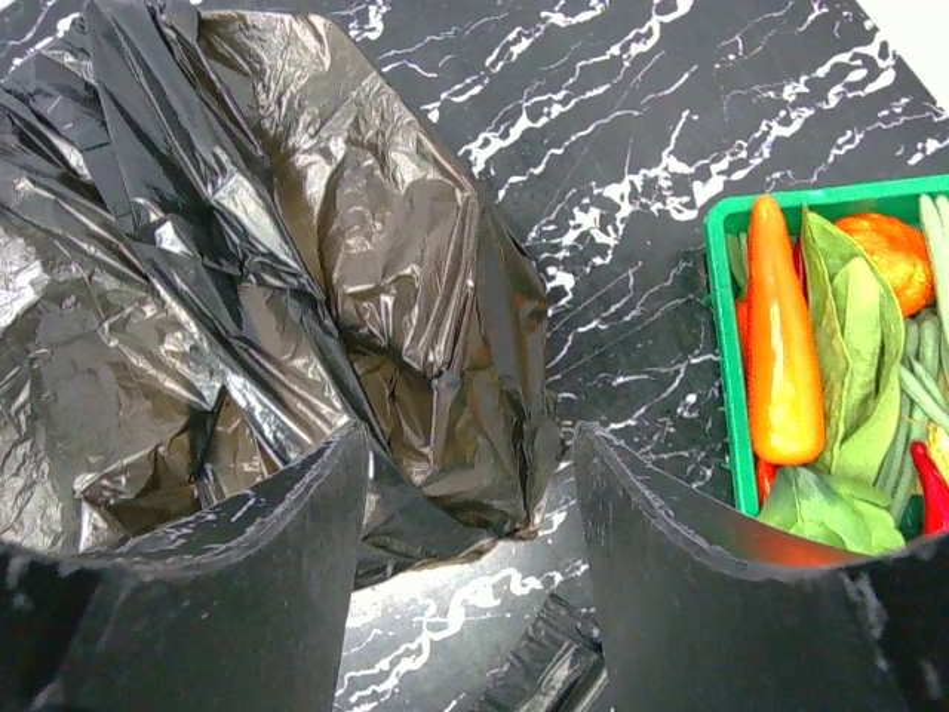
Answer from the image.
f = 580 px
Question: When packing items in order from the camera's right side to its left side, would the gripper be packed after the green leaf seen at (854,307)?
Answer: yes

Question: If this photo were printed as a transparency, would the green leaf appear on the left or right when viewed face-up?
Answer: right

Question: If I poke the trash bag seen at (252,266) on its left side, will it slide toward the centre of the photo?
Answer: yes

